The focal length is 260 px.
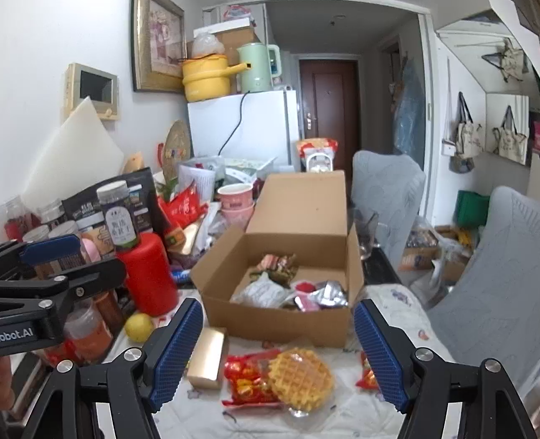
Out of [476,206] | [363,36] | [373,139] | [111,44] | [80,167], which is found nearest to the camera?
[80,167]

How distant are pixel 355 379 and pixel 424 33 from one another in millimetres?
2189

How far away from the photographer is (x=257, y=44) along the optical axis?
96.7 centimetres

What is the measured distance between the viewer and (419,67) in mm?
1571

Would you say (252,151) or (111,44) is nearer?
(111,44)

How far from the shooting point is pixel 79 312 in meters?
0.322

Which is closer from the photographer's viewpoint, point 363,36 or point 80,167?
point 80,167

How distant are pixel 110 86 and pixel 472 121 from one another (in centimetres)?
232.0

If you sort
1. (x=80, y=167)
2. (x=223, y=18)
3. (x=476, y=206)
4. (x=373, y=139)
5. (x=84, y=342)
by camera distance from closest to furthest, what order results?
(x=84, y=342) → (x=80, y=167) → (x=223, y=18) → (x=476, y=206) → (x=373, y=139)

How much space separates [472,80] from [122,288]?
2534mm

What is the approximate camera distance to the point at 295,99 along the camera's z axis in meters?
1.060

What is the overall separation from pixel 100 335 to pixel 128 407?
1.351 ft

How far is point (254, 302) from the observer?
438mm

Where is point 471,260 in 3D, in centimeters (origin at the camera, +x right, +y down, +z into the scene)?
(56.4, 10.8, 55.2)

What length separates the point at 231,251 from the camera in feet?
1.691

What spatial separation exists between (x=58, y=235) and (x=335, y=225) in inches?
21.50

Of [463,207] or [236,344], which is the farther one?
[463,207]

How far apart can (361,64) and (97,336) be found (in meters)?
4.105

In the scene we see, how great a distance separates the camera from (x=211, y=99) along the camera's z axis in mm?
1066

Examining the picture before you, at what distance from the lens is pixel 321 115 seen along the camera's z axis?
3687mm

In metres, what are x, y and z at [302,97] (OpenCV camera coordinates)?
(0.478, -1.874, 3.620)

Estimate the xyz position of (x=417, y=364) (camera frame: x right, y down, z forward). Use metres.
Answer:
(0.049, 0.048, 0.066)

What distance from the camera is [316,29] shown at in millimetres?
2126
